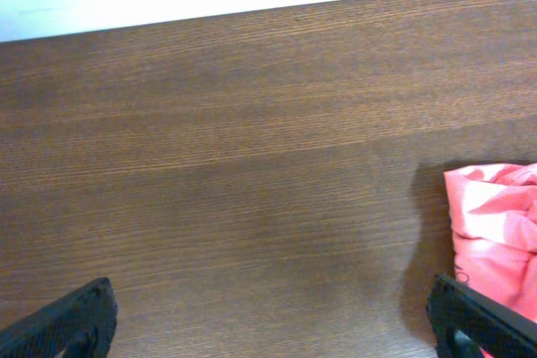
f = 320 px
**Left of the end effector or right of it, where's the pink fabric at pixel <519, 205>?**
right

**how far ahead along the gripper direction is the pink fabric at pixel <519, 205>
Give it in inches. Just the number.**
7.2

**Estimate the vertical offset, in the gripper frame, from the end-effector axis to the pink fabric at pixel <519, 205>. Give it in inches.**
down by 3.1

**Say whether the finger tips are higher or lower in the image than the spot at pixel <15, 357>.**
higher

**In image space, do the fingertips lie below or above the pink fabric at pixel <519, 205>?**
below

